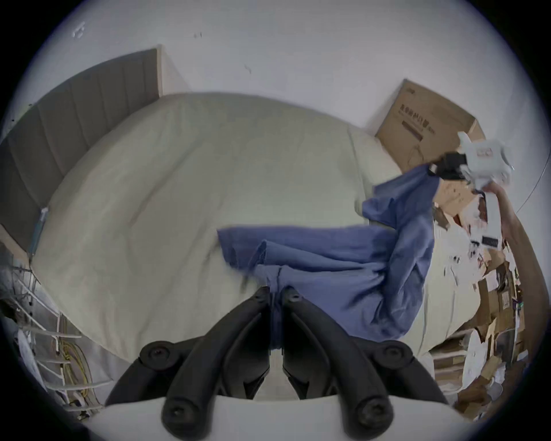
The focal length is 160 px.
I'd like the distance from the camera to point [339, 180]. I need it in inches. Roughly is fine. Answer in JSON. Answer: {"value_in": 17}
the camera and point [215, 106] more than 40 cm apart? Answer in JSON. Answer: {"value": true}
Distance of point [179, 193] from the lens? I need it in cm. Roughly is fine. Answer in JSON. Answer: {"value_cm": 29}
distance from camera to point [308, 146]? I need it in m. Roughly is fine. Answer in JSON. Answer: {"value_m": 0.50}
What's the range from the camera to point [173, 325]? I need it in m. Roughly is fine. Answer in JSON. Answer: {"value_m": 0.17}
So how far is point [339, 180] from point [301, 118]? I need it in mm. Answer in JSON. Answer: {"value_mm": 456}
